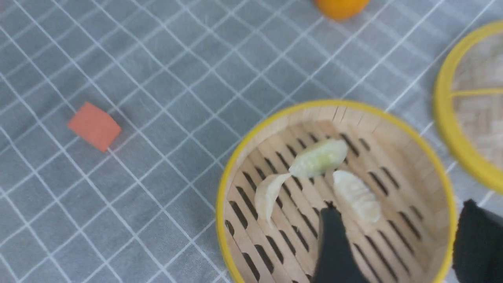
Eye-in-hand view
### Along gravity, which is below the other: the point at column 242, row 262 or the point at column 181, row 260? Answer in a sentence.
Of the point at column 242, row 262 and the point at column 181, row 260, the point at column 181, row 260 is lower.

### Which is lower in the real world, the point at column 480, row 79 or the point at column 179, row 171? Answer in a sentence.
Of the point at column 480, row 79 and the point at column 179, row 171, the point at column 179, row 171 is lower.

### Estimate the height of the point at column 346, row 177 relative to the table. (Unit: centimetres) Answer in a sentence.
The point at column 346, row 177 is 4.0 centimetres above the table.

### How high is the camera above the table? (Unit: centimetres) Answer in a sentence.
The lens's height over the table is 40.1 centimetres.

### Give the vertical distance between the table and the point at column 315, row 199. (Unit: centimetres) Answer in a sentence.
The point at column 315, row 199 is 3.4 centimetres above the table.

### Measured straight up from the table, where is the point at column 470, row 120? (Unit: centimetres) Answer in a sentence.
Relative to the table, the height of the point at column 470, row 120 is 2.5 centimetres.

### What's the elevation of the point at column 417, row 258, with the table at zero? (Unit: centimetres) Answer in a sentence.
Measured up from the table, the point at column 417, row 258 is at 2.9 centimetres.

